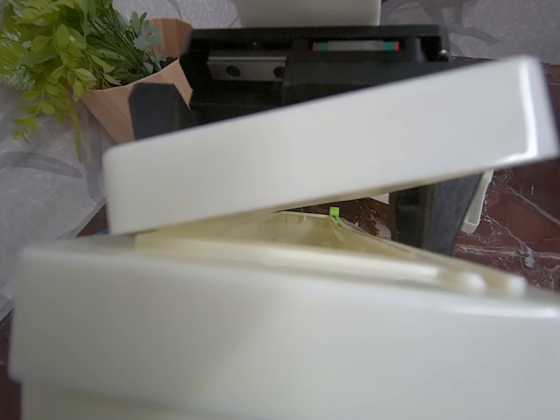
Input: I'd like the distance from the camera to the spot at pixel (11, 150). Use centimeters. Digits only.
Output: 40.8
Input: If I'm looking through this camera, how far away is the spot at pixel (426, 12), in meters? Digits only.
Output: 0.674
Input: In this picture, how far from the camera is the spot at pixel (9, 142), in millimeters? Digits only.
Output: 404
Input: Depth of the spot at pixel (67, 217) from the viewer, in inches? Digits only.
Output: 19.8
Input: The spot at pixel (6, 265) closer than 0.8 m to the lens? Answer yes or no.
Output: yes
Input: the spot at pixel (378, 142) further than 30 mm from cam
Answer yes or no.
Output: yes
